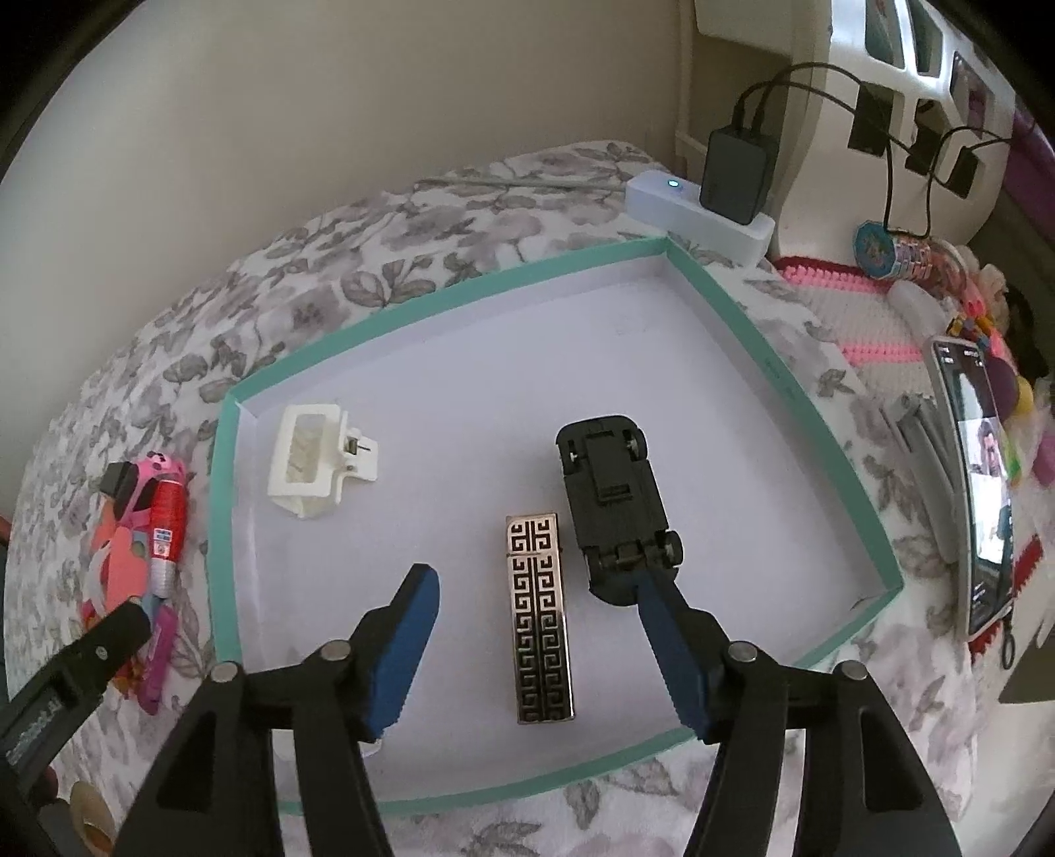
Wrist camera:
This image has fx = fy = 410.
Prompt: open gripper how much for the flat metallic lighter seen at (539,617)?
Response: 0.019 m

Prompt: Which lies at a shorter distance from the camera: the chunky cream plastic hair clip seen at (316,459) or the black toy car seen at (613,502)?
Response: the black toy car

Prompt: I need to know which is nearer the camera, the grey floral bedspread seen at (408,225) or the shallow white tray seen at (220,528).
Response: the shallow white tray

